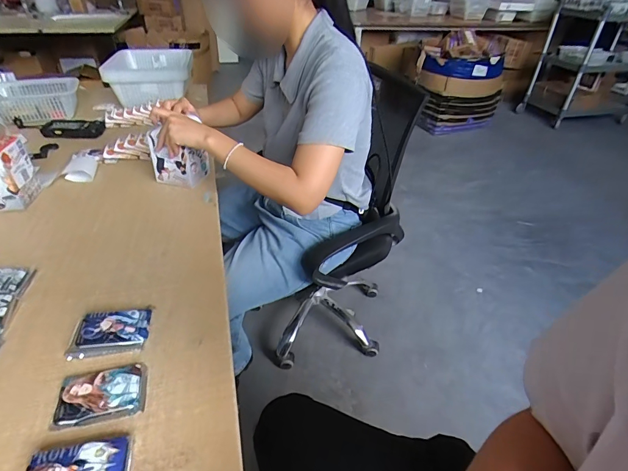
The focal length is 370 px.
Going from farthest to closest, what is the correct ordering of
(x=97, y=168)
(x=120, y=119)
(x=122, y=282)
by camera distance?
(x=120, y=119), (x=97, y=168), (x=122, y=282)

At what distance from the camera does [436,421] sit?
48.14 inches

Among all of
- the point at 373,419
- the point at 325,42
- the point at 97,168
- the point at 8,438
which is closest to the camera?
the point at 8,438

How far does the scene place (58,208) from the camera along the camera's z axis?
73.0cm

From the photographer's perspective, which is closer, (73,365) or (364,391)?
(73,365)

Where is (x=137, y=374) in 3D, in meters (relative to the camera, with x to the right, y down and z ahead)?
(-0.212, 0.167, 0.442)

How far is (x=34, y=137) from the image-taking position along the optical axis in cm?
99.9

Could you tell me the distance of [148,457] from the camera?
377 mm

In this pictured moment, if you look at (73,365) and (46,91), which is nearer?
(73,365)

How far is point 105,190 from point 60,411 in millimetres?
512

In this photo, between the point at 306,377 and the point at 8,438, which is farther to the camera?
the point at 306,377

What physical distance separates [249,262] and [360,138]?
40.8 centimetres

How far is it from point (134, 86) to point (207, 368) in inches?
41.36

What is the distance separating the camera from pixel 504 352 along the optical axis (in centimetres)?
144.3

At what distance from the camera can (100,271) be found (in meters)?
0.592

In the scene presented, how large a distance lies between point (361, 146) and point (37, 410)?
2.550 ft

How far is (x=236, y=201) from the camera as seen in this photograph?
3.679 feet

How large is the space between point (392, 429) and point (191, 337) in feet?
3.110

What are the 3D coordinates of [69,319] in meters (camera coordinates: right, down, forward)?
(-0.342, 0.117, 0.513)

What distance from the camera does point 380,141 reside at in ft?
3.400

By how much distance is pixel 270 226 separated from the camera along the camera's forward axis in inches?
39.80

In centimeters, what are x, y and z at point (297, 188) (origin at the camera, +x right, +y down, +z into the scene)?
(-3.1, -9.0, 69.8)

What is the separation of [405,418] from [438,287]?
0.667 metres
